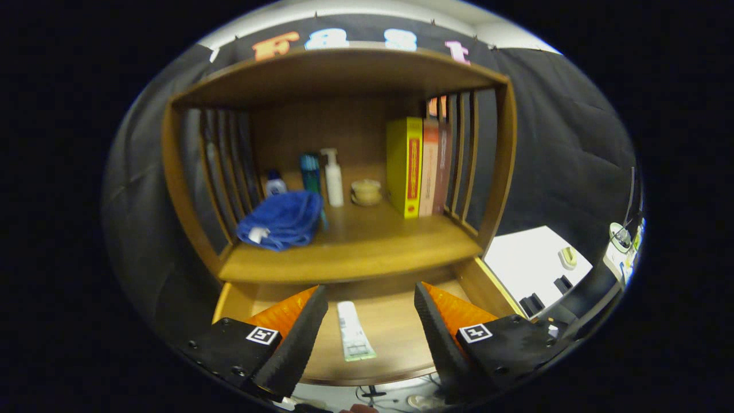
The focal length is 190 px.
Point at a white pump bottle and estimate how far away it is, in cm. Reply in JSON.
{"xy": [332, 177], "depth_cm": 55.9}
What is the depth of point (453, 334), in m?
0.070
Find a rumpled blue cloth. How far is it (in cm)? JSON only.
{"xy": [281, 221], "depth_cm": 37.0}
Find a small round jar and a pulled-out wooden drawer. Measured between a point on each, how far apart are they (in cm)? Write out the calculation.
Small round jar: at (367, 193), depth ≈ 57.1 cm
Pulled-out wooden drawer: at (395, 327), depth ≈ 31.9 cm
Offset across the image ≈ 34.9 cm
Depth offset = 57.1 - 31.9 = 25.2 cm
Total distance = sqrt(offset across the image^2 + depth offset^2) = sqrt(34.9^2 + 25.2^2) = 43.0 cm
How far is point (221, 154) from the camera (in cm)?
32.3
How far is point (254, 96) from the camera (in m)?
0.305
